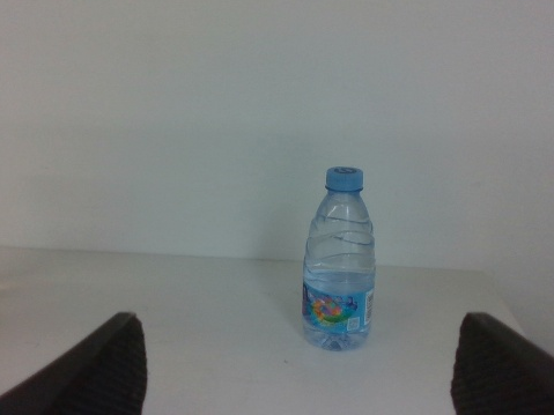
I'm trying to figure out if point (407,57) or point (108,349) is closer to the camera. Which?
Pretty sure it's point (108,349).
